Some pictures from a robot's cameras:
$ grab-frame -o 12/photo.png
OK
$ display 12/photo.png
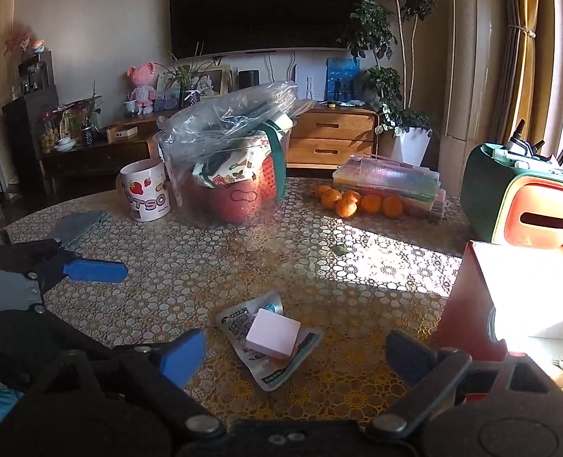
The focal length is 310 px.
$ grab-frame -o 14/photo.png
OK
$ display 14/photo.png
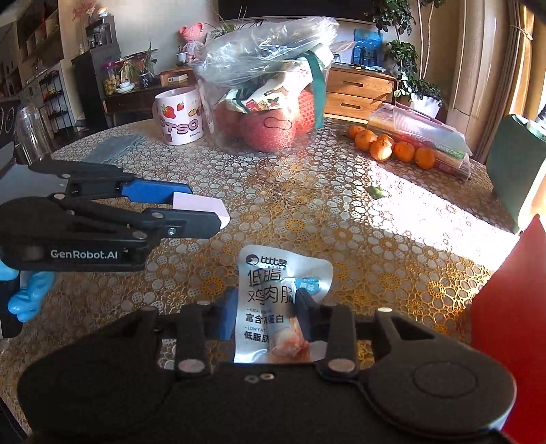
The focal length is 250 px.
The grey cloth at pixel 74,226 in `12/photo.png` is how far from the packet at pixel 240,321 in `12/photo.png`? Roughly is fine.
0.4 m or so.
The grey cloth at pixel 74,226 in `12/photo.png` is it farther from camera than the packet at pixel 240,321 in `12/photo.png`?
yep
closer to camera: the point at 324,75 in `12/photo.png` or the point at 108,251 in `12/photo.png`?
The point at 108,251 in `12/photo.png`, I think.
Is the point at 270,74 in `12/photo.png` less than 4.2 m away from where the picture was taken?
yep
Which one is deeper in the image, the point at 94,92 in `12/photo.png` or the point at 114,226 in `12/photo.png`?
Looks like the point at 94,92 in `12/photo.png`.
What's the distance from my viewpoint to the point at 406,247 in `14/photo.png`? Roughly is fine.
0.2 m.
